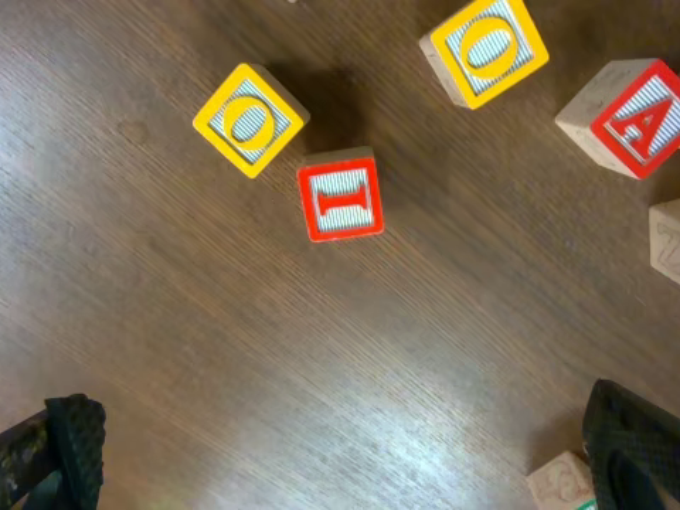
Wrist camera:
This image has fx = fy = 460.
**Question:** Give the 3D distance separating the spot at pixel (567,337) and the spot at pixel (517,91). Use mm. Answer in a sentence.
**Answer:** Between the spot at pixel (567,337) and the spot at pixel (517,91), the distance is 121 mm.

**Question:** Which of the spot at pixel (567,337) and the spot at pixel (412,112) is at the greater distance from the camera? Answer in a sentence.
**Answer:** Comparing the spot at pixel (567,337) with the spot at pixel (412,112), the object at greater depth is the spot at pixel (567,337).

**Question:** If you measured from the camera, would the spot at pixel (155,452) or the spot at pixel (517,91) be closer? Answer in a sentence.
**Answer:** Of the spot at pixel (155,452) and the spot at pixel (517,91), the lower depth value goes to the spot at pixel (517,91).

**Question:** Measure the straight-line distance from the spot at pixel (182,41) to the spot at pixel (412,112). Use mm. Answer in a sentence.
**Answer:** The Euclidean distance from the spot at pixel (182,41) to the spot at pixel (412,112) measures 99 mm.

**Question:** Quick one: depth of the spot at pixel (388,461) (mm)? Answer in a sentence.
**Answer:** The distance from the camera to the spot at pixel (388,461) is 260 mm.

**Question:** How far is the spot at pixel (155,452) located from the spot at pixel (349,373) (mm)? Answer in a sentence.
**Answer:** The spot at pixel (349,373) lies at a distance from the spot at pixel (155,452) of about 128 mm.

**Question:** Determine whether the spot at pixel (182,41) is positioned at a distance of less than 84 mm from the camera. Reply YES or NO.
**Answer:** NO

